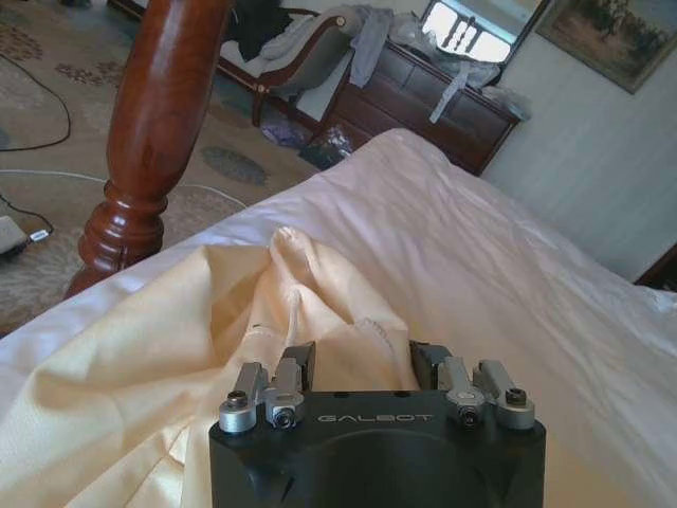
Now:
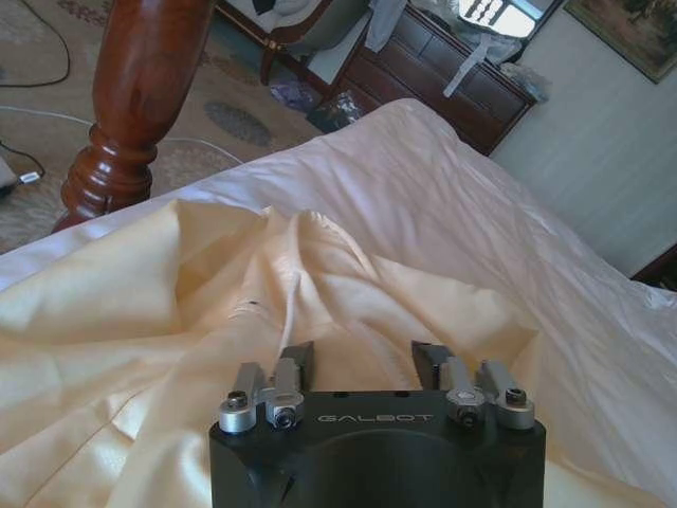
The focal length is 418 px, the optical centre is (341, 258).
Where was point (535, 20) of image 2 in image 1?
[510, 44]
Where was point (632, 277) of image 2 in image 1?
[635, 282]
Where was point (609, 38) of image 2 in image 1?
[582, 56]
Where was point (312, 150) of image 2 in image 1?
[314, 187]
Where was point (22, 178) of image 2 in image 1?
[32, 236]
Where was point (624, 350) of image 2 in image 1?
[637, 355]
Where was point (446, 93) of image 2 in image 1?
[432, 120]
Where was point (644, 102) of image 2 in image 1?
[624, 112]
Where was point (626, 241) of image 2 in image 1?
[625, 247]
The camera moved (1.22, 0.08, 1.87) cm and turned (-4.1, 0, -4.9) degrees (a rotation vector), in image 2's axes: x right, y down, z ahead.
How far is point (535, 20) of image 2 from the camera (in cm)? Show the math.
Same point in image 1: (510, 44)
Lens distortion: small
Corrected for the turn = (510, 44) rotated by (4.1, 0, 4.9) degrees = (536, 21)
Parallax in x = 536 - 535 = 1 px, too small to triangulate
Estimated depth: about 279.7 cm
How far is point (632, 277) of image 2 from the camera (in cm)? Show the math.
Same point in image 1: (635, 282)
Lens distortion: small
Corrected for the turn = (635, 282) rotated by (4.1, 0, 4.9) degrees = (632, 277)
Parallax in x = 632 - 632 = 0 px, too small to triangulate
Estimated depth: about 329.9 cm
